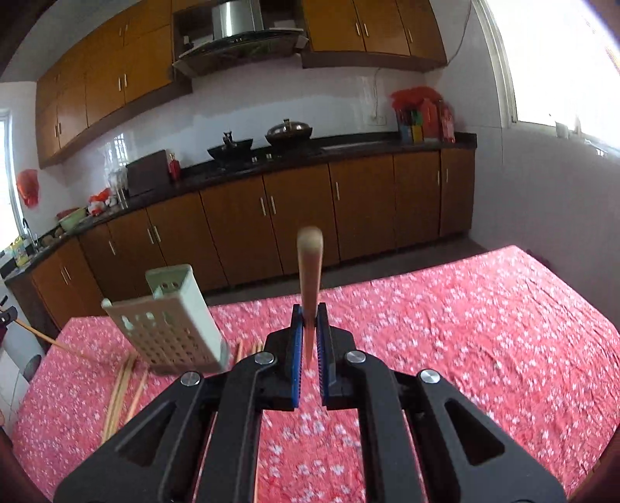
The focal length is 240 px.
Tell me if the spot at (450, 230) is farther away than the spot at (155, 324).
a: No
b: Yes
-> b
how about the spot at (291, 379), is it farther than 0.03 m from the camera
a: No
b: Yes
-> b
what is distance of the spot at (329, 276) to the camera
a: 2.23 m
b: 3.16 m
c: 1.58 m
-> c
Pick the farther one: the spot at (157, 197) or the spot at (207, 128).
a: the spot at (207, 128)
b: the spot at (157, 197)
-> a
I'd like the distance from the camera to the spot at (387, 347).
a: 0.17 m
b: 0.29 m
-> b
So how far is the spot at (291, 379) from the spot at (387, 347)?
a: 0.43 m
b: 0.27 m
-> b
